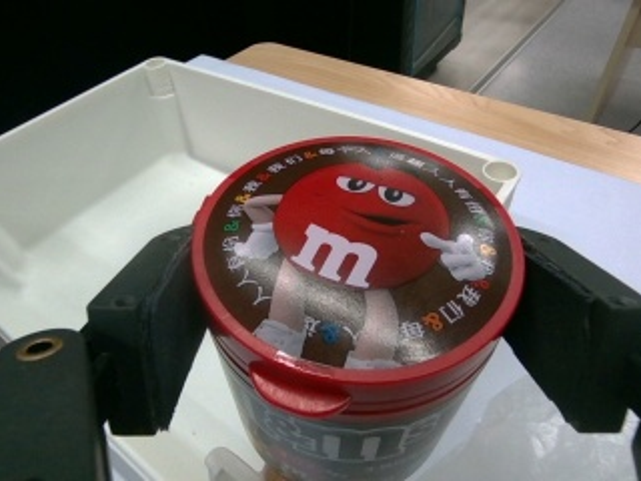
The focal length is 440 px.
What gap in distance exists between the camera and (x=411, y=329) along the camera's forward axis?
0.236 feet

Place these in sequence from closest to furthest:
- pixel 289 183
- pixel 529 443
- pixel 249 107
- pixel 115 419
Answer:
pixel 115 419
pixel 289 183
pixel 529 443
pixel 249 107

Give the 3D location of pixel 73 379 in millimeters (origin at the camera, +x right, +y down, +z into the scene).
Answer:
(-33, 19, 58)

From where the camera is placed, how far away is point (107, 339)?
6.9 cm

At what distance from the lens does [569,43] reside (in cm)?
197.7

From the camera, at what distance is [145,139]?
0.363 m

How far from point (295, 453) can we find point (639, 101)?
1995 mm

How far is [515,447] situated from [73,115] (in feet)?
1.120

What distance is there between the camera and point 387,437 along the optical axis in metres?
0.078

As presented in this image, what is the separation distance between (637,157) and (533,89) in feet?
5.148

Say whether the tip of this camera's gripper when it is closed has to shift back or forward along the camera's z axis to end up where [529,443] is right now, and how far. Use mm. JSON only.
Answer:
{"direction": "forward", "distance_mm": 91}

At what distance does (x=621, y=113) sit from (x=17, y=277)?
1.866 metres

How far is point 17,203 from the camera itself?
0.298 metres

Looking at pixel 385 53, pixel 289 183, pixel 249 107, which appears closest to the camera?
pixel 289 183

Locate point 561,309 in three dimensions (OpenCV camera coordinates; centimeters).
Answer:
(4.4, 1.3, 7.8)

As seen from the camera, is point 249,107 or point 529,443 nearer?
point 529,443

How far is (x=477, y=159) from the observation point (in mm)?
228

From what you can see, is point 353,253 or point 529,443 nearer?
point 353,253

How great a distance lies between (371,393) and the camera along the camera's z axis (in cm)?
6.8

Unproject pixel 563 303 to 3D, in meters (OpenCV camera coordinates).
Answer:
(0.044, 0.011, 0.077)

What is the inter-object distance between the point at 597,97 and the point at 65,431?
64.66 inches

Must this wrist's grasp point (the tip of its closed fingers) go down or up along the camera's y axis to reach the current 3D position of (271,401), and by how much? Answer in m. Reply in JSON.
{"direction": "down", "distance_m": 0.019}

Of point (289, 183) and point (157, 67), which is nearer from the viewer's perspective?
point (289, 183)

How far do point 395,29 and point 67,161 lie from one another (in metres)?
1.330

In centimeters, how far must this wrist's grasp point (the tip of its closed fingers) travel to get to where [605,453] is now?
17.4

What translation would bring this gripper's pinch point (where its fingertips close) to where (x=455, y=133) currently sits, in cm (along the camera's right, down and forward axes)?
(11.1, -10.3, 27.6)

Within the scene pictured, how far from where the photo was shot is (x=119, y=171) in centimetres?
35.5
